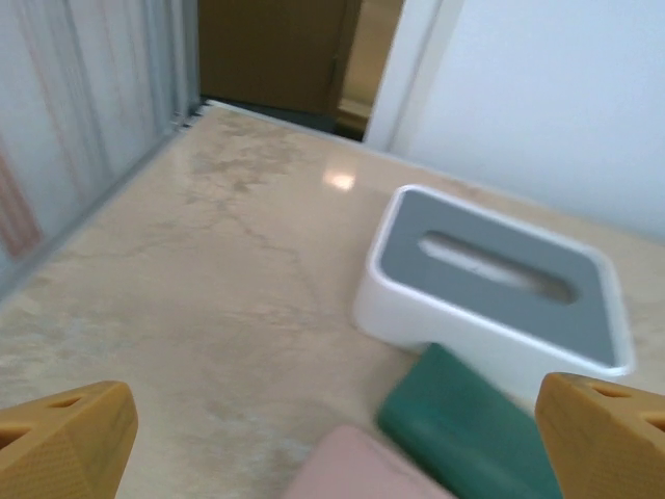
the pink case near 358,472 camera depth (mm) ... 211
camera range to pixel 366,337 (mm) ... 306
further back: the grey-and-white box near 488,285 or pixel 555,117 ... pixel 555,117
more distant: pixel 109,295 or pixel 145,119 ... pixel 145,119
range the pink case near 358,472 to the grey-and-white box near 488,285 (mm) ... 150
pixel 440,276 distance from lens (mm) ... 280
